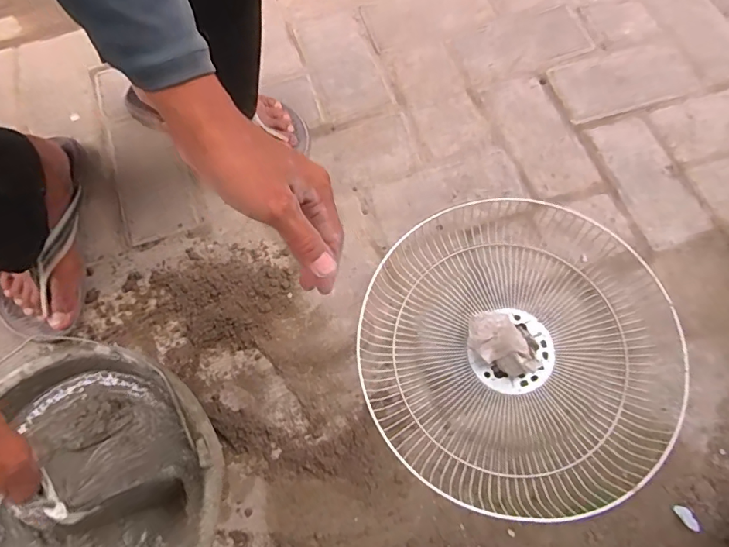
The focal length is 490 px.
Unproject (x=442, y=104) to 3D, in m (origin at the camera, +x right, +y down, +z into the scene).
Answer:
(0.113, -0.244, 0.713)

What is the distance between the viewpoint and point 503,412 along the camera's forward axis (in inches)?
22.05

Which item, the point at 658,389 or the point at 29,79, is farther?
the point at 29,79

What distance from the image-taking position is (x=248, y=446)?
1.852ft

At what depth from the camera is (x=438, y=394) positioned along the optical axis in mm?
575

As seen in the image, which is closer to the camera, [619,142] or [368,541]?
[368,541]

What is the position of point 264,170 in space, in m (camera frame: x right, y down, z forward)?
(-0.063, -0.064, 0.308)

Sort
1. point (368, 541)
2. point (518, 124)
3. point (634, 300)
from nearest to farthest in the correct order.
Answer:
point (368, 541) < point (634, 300) < point (518, 124)

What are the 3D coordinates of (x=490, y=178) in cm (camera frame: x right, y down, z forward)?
(17.0, -12.8, 66.6)

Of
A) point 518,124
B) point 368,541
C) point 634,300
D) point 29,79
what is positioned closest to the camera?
point 368,541

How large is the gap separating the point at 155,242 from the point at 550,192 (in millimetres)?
532

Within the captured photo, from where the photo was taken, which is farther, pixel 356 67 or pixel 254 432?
pixel 356 67

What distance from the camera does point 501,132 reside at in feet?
2.246

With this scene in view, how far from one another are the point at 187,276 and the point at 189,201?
107 millimetres

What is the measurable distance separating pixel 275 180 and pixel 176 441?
0.279 meters

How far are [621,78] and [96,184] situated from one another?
0.781 meters

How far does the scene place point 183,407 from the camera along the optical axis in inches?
17.09

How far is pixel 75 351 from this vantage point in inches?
18.04

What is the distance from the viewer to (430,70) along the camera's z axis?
2.389ft

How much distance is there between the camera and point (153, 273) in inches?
25.29

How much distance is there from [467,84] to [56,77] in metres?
0.624

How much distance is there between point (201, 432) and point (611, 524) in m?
0.432

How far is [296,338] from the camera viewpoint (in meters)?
0.615
